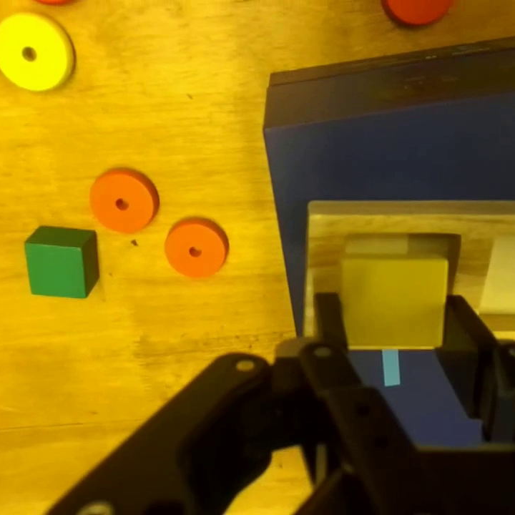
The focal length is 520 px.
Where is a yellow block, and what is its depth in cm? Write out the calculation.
Location: (396, 303)
Opposite edges: (342, 302), (444, 302)
Span in pixels = 444 − 342 = 102 px
True span ≈ 3.1 cm
Distance from the camera = focal length × true span / span in pixels = 520 × 3.1 / 102 = 15.8 cm
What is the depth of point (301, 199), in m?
0.178
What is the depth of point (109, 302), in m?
0.334
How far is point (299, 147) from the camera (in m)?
0.170
